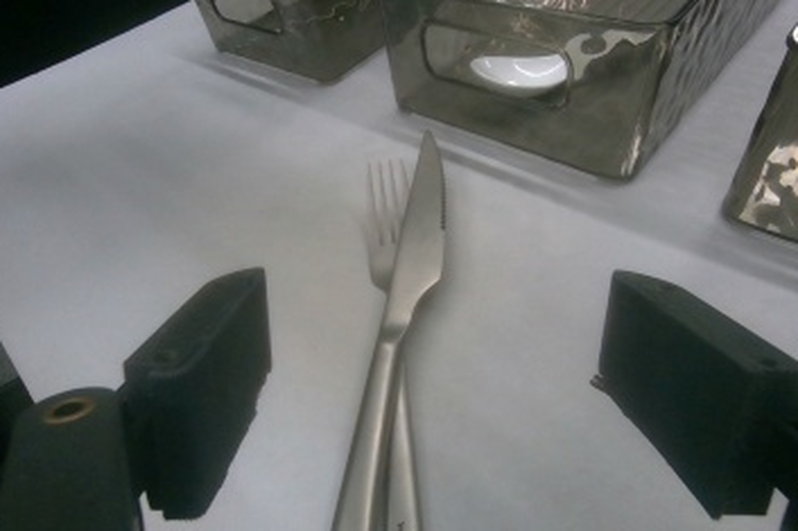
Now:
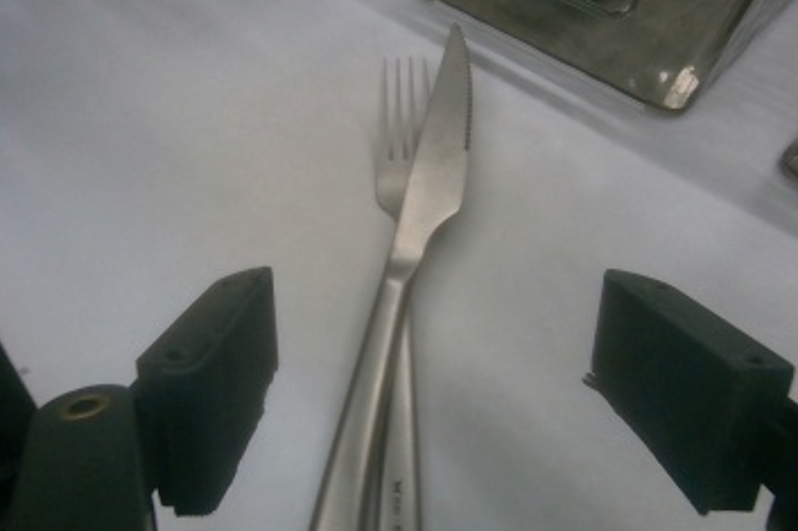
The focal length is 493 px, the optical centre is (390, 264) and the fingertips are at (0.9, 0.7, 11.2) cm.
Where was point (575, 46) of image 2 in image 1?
[531, 136]
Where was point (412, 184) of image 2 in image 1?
[399, 262]
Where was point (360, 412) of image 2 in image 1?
[363, 460]
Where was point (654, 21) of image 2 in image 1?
[586, 109]
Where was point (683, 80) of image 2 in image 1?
[624, 152]
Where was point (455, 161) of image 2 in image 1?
[434, 239]
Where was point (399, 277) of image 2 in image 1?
[391, 340]
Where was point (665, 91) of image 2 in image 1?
[615, 163]
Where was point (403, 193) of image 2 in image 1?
[392, 270]
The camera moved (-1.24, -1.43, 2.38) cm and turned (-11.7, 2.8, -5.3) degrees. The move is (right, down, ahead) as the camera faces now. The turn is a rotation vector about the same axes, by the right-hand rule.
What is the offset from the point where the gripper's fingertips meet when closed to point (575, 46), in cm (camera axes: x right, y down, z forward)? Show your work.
In image 1: (531, 136)
Lens distortion: small
With the camera's turn undone = (531, 136) rotated by (11.7, -2.8, 5.3) degrees = (531, 38)
Parallax in x = 531 - 575 = -44 px
Pixels from centre = 531 - 390 = 141 px
Depth = (focal length × move right - pixels from centre × move ahead) / parallax = (493 × (-1.24) - 141 × 2.38) / (-44) = (-611.32 - 335.58) / (-44) = -946.9 / (-44) = 21.5 cm
Right of the camera = (x - centre x) × depth / focal length = (575 - 390) × 21.5 / 493 = 8.1 cm
Down from the camera = (y - centre y) × depth / focal length = (46 - 264) × 21.5 / 493 = -9.5 cm
Offset = (right, down, depth) - fingertips = (8.1, -9.5, 21.5) - (0.9, 0.7, 11.2) = (7.2, -10.2, 10.3) cm
If I closed now, would that point be between the fingertips? no
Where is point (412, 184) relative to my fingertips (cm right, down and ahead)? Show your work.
In image 1: (399, 262)
Lens distortion: small
With the camera's turn undone = (399, 262) rotated by (11.7, -2.8, 5.3) degrees = (380, 160)
Parallax in x = 380 - 412 = -32 px
Pixels from centre = 380 - 390 = -10 px
Depth = (focal length × move right - pixels from centre × move ahead) / parallax = (493 × (-1.24) - (-10) × 2.38) / (-32) = (-611.32 - (-23.8)) / (-32) = -587.52 / (-32) = 18.4 cm
Right of the camera = (x - centre x) × depth / focal length = (412 - 390) × 18.4 / 493 = 0.8 cm
Down from the camera = (y - centre y) × depth / focal length = (184 - 264) × 18.4 / 493 = -3.0 cm
Offset = (right, down, depth) - fingertips = (0.8, -3.0, 18.4) - (0.9, 0.7, 11.2) = (-0.1, -3.7, 7.2) cm
If I closed now, would that point be between the fingertips? no
